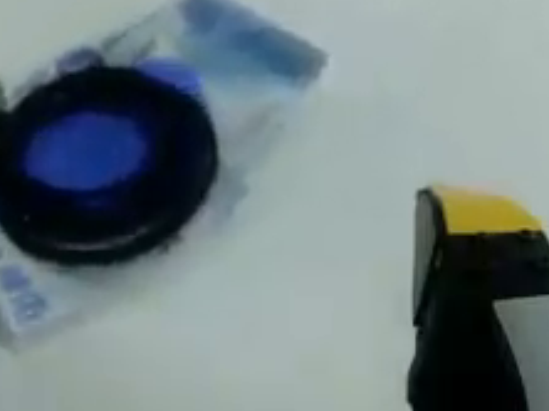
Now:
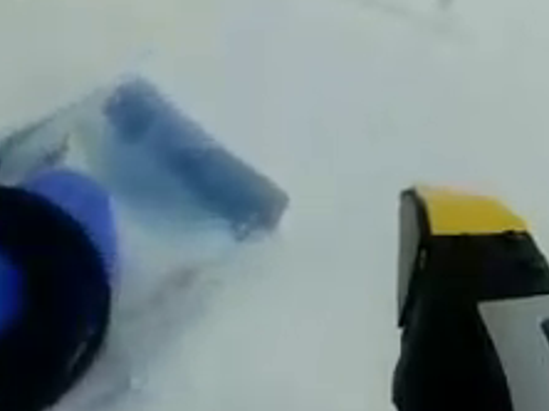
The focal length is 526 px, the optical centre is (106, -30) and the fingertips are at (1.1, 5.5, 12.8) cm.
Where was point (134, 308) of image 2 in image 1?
[230, 144]
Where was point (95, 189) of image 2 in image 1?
[184, 68]
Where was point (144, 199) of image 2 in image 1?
[222, 69]
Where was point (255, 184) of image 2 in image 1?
[303, 49]
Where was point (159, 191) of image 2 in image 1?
[232, 62]
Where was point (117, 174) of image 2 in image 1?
[198, 56]
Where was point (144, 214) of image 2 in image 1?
[224, 79]
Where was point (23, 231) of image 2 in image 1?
[140, 101]
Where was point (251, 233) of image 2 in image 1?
[306, 83]
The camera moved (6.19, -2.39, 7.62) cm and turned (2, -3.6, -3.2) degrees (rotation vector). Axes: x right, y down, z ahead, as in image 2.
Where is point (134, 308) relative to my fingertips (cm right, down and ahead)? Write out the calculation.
In image 1: (230, 144)
Lens distortion: too large to triangulate
Depth by eye ≈ 16.1 cm
Right of the camera ≈ 1.0 cm
Down from the camera ≈ 12.2 cm
From the fingertips = (right, down, depth) - fingertips = (1.0, 12.2, 16.1) - (1.1, 5.5, 12.8) = (-0.1, 6.7, 3.3) cm
Would the fingertips close on that exact spot? no
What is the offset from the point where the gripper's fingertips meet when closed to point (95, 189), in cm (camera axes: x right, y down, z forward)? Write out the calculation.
In image 1: (184, 68)
Lens distortion: large, but it mostly cancels out here
Corrected for the turn = (184, 68) rotated by (-2, 3.6, 3.2) degrees = (213, 94)
Disparity in x = 213 - 95 = 118 px
Pixels from centre = 213 - 106 = 107 px
Depth = (focal length × move right - pixels from centre × move ahead) / disparity = (526 × 6.19 - 107 × 7.62) / 118 = (3255.94 - 815.34) / 118 = 2440.6 / 118 = 20.7 cm
Right of the camera ≈ -0.5 cm
Down from the camera ≈ 9.2 cm
From the fingertips = (right, down, depth) - fingertips = (-0.5, 9.2, 20.7) - (1.1, 5.5, 12.8) = (-1.6, 3.7, 7.9) cm
Would the fingertips close on that exact spot? no
